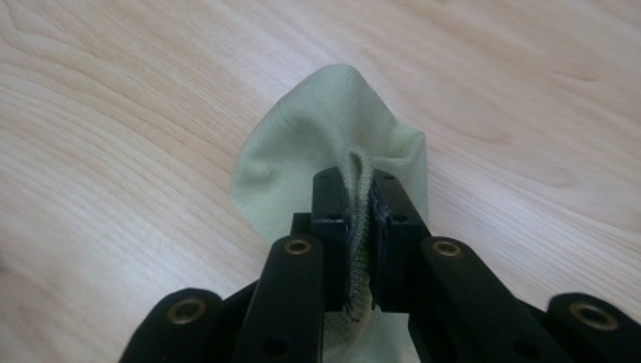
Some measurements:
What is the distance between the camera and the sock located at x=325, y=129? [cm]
11.9 centimetres.
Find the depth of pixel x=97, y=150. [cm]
18.8 centimetres.
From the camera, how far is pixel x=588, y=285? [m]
0.172 metres.
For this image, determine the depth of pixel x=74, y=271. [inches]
6.9 inches.
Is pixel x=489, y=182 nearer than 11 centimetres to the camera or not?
No.
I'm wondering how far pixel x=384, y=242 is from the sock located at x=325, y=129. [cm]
5.5 centimetres.
